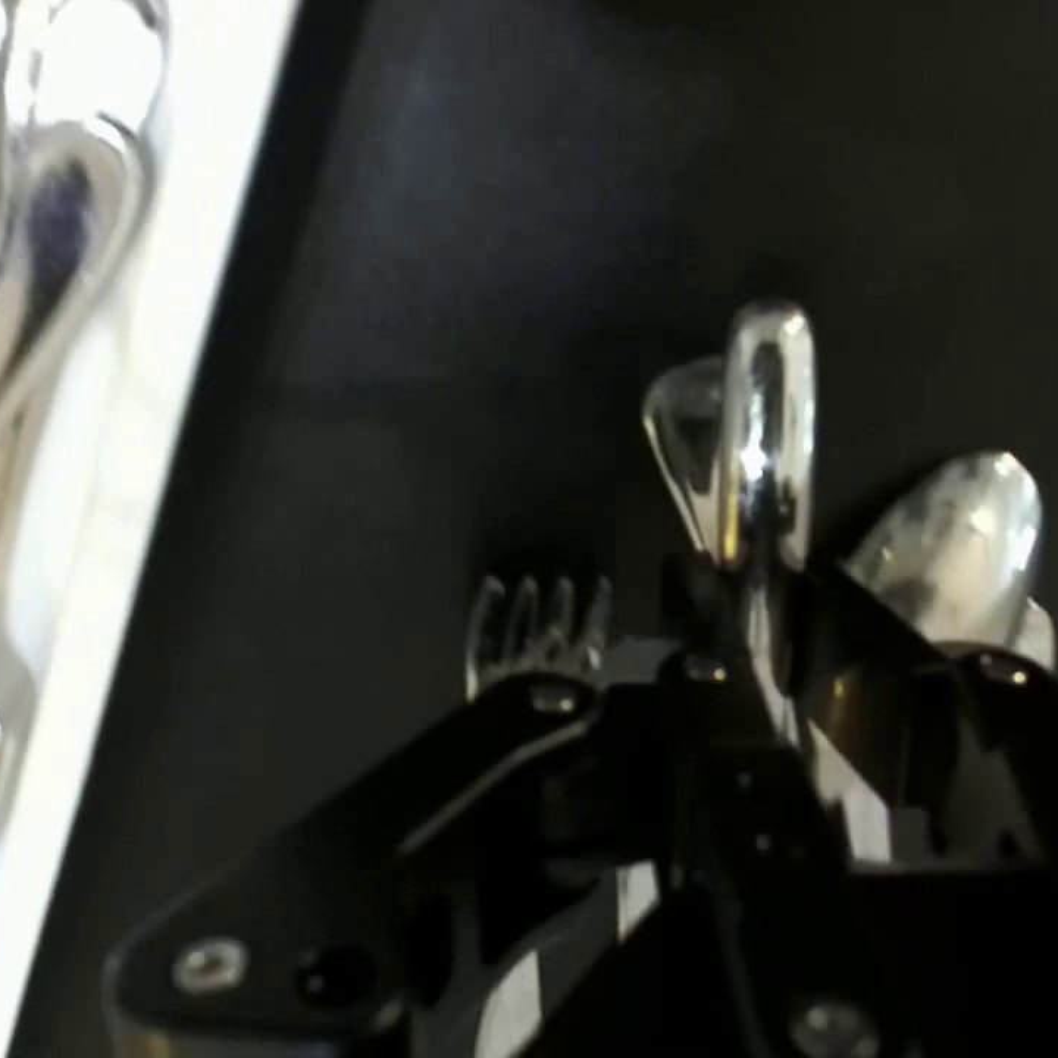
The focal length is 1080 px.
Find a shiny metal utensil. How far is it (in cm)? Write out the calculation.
Pixel: (944, 560)
Endpoints: (848, 558), (1037, 548)
Size in pixels = sqrt((1037 - 848)^2 + (558 - 548)^2) = 189 px
Real size ≈ 3.5 cm
Depth = focal length * real size / size in pixels = 1080 * 3.5 / 189 = 20.0 cm
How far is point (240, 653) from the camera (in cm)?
21.2
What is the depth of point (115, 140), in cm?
16.0
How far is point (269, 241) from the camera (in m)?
0.176
